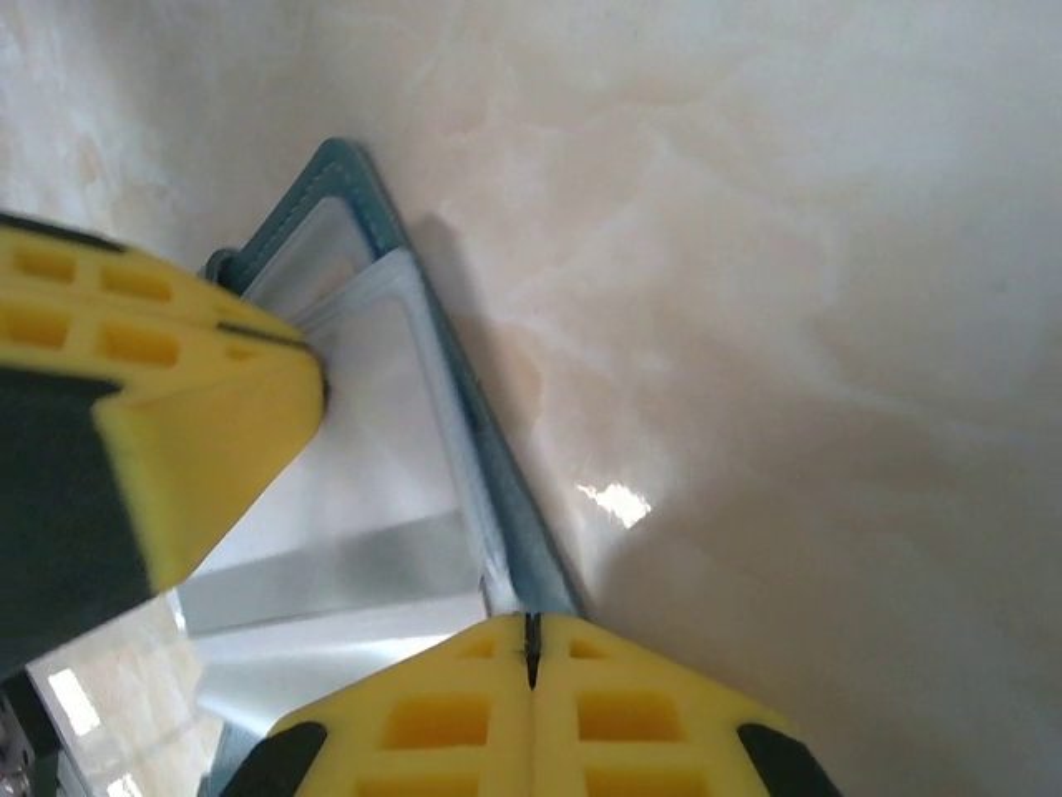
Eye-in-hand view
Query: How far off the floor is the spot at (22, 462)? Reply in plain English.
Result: The spot at (22, 462) is 56mm above the floor.
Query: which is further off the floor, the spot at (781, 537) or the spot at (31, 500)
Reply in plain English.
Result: The one that's higher is the spot at (31, 500).
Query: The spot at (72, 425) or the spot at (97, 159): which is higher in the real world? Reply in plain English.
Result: Of the spot at (72, 425) and the spot at (97, 159), the spot at (72, 425) is higher.
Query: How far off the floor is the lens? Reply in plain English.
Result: The camera is 78mm above the floor.
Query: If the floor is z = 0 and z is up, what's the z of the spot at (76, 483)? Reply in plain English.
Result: The spot at (76, 483) is 51mm above the floor.
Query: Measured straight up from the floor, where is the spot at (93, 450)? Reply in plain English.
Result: Measured up from the floor, the spot at (93, 450) is at 50mm.
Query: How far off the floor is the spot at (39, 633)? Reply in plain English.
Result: Relative to the floor, the height of the spot at (39, 633) is 55mm.
